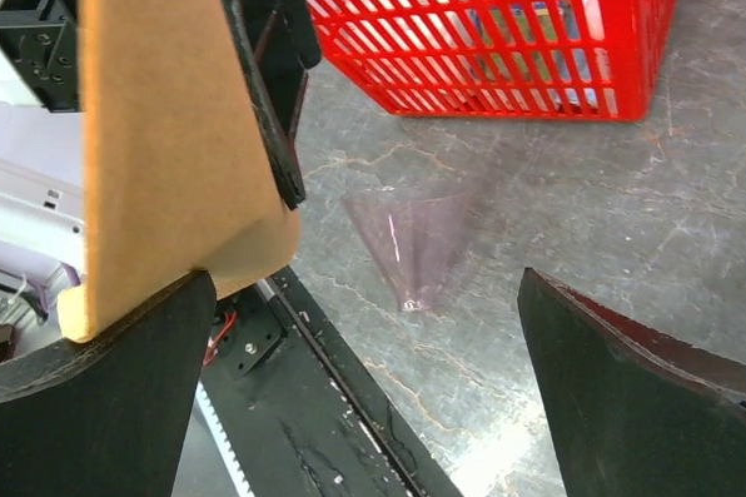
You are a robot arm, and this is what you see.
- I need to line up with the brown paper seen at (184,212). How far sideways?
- Left by 3.6 centimetres.
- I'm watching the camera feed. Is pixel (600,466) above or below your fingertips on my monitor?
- Below.
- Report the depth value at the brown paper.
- 11.0 centimetres.
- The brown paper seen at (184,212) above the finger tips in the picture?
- Yes.
